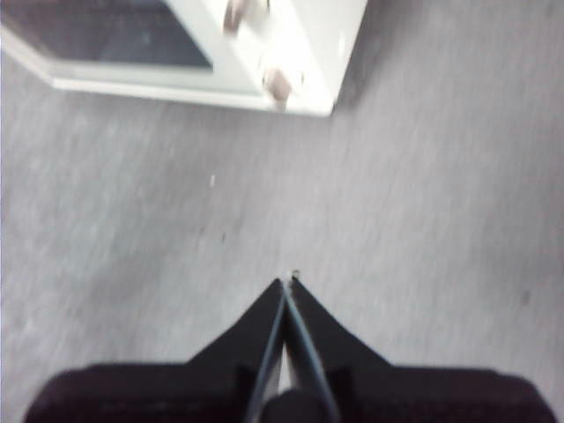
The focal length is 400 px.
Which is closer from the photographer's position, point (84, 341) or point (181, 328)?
point (181, 328)

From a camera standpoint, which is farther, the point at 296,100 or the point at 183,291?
the point at 183,291

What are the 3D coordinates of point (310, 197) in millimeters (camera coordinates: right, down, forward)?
(19, -11, 358)

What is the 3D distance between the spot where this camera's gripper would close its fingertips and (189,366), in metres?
0.08

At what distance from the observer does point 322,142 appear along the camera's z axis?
37.3 centimetres

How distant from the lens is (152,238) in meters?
0.40

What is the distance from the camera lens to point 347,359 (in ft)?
0.27

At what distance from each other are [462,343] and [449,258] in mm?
61

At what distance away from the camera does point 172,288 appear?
1.215 feet

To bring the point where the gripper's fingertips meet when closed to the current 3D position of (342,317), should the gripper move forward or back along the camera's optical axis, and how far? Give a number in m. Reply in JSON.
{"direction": "forward", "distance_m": 0.180}

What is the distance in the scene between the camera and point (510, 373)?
26.6cm

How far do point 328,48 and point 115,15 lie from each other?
0.569 feet

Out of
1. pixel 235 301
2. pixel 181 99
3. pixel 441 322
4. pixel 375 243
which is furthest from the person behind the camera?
pixel 181 99

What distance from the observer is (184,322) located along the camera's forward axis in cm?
35.5

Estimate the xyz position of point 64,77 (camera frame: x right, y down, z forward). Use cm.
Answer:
(-25.9, -15.4, 46.1)

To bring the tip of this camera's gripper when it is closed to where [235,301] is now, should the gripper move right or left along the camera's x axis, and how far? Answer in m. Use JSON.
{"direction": "left", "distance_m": 0.047}

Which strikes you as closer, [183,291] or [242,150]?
[183,291]

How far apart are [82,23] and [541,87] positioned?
395 millimetres

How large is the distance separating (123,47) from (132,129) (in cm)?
11.2

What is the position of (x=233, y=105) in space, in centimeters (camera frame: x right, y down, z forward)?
(-5.4, -10.1, 38.4)

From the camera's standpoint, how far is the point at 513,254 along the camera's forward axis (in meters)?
0.29

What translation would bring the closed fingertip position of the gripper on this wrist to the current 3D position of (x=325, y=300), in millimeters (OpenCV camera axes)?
(30, 47, 188)

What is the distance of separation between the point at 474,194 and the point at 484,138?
0.05 m

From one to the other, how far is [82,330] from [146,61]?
264 millimetres

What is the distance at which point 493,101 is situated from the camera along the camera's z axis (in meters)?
0.33

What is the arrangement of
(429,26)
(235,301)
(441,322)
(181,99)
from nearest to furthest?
1. (441,322)
2. (235,301)
3. (429,26)
4. (181,99)

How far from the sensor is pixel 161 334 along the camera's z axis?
358 millimetres
